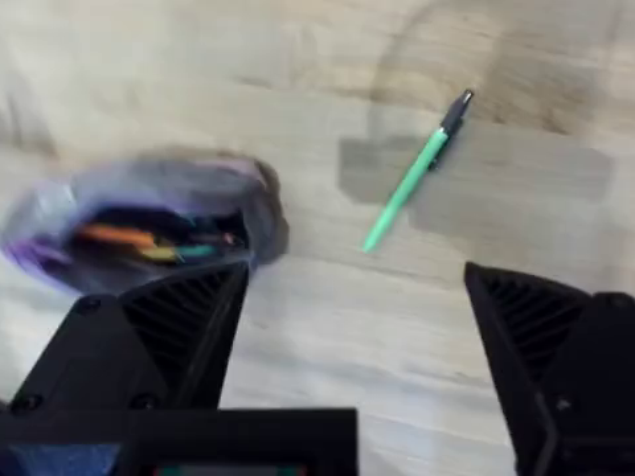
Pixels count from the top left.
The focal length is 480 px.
- the spot at (188, 176) depth: 37 cm
- depth order the spot at (594, 89) vs the spot at (9, 39) - farther: The spot at (9, 39)
- viewer distance to the spot at (499, 95): 33 cm
- 3D distance between the spot at (547, 142) and the spot at (265, 131): 21 cm
- the spot at (265, 131) depth: 38 cm
- Distance (the spot at (499, 95), the spot at (188, 176)): 23 cm
- estimated 3D distance, the spot at (594, 89) to the spot at (9, 39): 45 cm
